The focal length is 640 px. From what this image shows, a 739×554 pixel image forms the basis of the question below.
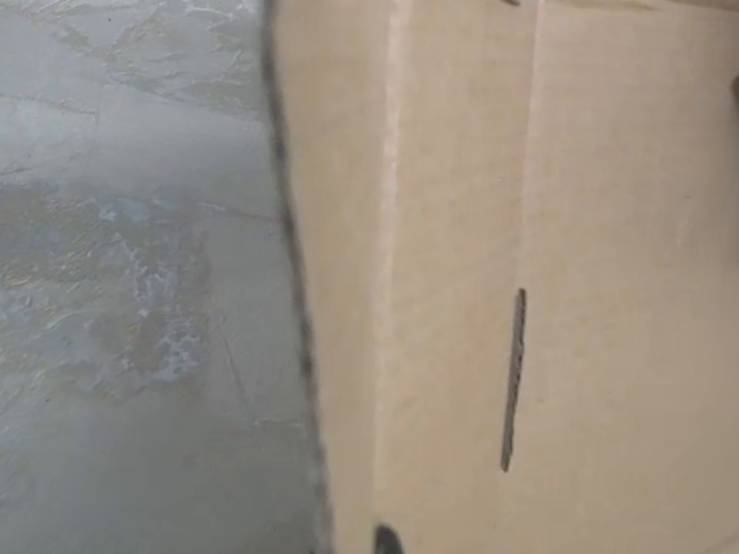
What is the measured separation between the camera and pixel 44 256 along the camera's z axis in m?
0.208

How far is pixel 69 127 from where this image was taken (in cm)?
24.3

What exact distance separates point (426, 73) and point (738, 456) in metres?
0.162

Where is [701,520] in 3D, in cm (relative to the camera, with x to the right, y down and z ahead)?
(9.5, 6.4, 19.5)

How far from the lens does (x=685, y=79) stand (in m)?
0.144

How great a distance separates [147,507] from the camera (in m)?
0.177

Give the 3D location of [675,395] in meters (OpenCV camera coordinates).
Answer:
(0.081, 0.028, 0.175)

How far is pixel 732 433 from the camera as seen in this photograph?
0.195m

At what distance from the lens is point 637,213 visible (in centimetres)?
14.7

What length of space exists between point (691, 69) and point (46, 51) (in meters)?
0.249

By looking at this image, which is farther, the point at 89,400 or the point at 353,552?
the point at 89,400

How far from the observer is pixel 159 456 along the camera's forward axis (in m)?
0.185

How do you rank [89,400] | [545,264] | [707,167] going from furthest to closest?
[89,400] → [707,167] → [545,264]

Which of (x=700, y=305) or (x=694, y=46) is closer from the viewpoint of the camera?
(x=694, y=46)

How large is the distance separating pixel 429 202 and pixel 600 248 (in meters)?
0.055

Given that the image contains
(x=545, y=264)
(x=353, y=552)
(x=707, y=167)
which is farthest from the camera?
(x=707, y=167)

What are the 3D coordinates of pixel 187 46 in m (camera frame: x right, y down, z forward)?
(-0.088, -0.104, 0.295)

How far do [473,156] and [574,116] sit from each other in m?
0.029

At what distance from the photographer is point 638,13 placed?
13.0 cm

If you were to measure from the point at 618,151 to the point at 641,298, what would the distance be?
0.036m

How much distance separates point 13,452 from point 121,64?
0.166 m

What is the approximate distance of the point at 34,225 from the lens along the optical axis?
0.213 meters
